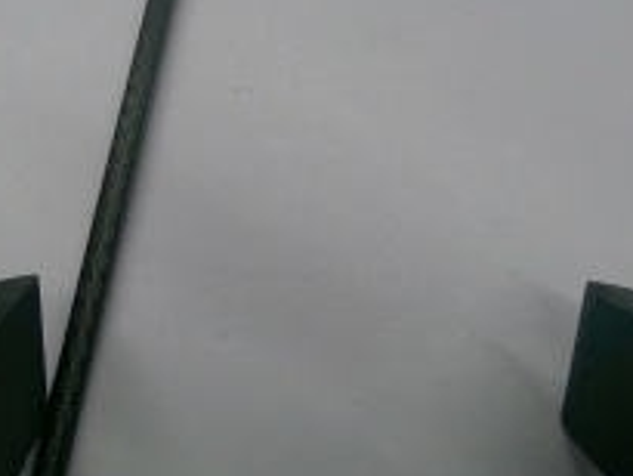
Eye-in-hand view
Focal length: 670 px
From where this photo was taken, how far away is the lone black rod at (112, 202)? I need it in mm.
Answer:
117 millimetres.
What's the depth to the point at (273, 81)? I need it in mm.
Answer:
133 millimetres.
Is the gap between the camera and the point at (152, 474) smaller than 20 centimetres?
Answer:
Yes.
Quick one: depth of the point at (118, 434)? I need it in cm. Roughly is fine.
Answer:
10 centimetres.
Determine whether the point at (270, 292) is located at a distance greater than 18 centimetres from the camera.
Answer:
No.
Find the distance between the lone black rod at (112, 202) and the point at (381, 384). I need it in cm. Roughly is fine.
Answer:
6 centimetres.
